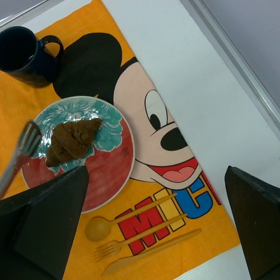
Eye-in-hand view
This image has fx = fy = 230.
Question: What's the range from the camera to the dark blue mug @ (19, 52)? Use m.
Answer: 0.474 m

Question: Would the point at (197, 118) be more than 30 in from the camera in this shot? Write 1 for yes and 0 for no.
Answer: 0

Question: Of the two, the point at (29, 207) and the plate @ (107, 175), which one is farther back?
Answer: The plate @ (107, 175)

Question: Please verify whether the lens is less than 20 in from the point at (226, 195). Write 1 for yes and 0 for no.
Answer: 1

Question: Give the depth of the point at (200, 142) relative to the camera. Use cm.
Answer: 42.1 cm

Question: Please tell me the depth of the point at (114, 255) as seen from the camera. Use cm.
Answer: 40.8 cm

